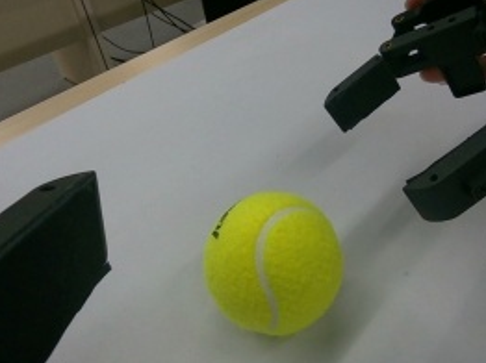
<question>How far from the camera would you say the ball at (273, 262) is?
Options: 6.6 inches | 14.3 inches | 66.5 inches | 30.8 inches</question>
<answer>6.6 inches</answer>
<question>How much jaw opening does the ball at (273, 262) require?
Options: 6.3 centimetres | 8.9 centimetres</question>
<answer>6.3 centimetres</answer>
